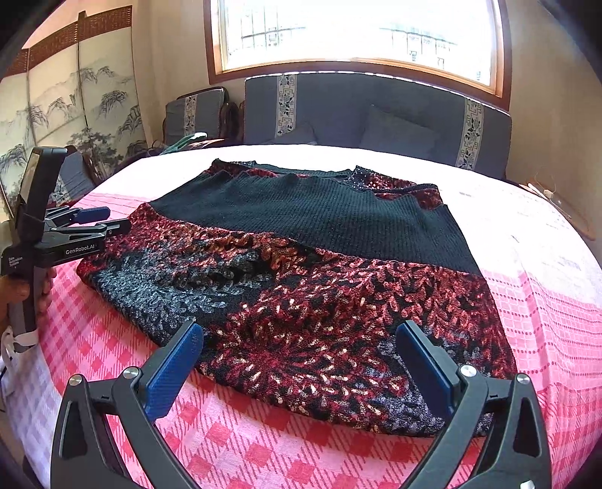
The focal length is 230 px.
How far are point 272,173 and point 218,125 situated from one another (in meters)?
1.273

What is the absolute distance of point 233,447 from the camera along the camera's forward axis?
3.43 inches

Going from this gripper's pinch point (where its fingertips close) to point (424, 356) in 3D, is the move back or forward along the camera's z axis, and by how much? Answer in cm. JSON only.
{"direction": "back", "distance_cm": 5.4}

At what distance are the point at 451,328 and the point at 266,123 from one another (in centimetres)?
136.7

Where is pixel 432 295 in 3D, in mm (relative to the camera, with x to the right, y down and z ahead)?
(101, 30, 155)

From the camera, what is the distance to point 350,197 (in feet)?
0.823

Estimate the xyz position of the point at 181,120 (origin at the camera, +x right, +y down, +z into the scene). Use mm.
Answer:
(-840, -966, 1288)

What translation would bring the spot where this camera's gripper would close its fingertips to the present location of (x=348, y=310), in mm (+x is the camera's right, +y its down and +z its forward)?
(32, 1, 23)

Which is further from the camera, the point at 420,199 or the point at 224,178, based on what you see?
the point at 224,178

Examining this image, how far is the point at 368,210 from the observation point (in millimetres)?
224

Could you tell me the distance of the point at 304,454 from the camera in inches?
3.33

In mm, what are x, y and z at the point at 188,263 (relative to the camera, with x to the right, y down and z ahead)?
(-99, 7, 189)

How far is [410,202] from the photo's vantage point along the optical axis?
241mm

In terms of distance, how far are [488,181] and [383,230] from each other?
1.239 feet

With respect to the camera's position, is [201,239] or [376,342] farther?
[201,239]

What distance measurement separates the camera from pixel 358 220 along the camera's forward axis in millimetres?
213

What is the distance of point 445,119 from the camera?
83.5 centimetres

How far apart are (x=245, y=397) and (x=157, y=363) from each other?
0.207 ft

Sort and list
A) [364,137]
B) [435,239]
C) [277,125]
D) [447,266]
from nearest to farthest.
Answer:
[447,266] → [435,239] → [364,137] → [277,125]

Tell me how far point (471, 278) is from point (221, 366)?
0.668 ft

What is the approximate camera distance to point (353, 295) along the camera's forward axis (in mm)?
156

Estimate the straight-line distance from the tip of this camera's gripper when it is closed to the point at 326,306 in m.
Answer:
0.028

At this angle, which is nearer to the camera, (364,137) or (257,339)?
(257,339)

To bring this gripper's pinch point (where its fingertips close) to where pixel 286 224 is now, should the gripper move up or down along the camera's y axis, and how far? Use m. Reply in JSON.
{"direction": "up", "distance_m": 0.065}

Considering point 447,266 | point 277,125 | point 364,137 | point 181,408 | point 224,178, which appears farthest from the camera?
point 277,125

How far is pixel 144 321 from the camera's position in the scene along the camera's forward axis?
13.9 centimetres

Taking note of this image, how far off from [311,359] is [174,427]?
0.098 meters
